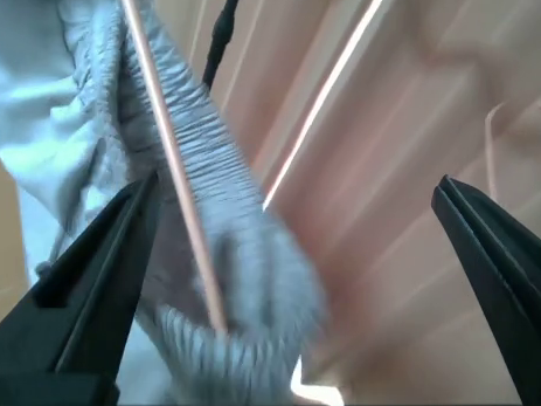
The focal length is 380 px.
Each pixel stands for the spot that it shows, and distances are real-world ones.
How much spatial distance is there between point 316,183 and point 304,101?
17.8 centimetres

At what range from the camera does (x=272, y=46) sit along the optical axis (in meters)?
0.728

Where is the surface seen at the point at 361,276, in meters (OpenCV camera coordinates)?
(0.204, 0.165, 0.847)

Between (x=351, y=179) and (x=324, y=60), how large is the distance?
23.2 cm

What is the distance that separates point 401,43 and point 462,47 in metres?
0.089

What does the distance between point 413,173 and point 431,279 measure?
0.709 ft

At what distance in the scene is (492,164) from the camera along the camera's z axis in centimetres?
57.5

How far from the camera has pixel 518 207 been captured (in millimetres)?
577

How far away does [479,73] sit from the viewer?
53.0cm

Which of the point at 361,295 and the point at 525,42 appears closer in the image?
the point at 525,42

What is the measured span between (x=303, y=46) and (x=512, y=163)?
398 mm

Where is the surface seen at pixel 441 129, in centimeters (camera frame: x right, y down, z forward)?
(27.2, -11.7, 60.1)

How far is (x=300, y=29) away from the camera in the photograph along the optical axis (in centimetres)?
67.8

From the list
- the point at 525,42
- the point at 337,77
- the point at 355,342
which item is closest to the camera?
the point at 525,42

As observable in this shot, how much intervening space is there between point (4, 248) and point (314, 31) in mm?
988

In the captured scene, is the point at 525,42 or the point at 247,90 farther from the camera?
the point at 247,90

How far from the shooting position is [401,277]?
0.776m

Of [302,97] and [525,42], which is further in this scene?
[302,97]

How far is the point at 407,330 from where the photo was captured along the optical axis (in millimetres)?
825

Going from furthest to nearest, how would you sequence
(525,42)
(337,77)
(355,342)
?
(355,342), (337,77), (525,42)

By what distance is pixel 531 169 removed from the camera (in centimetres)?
54.7

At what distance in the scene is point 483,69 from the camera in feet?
1.725

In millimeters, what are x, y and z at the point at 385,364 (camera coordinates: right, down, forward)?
(281, 396, 921)
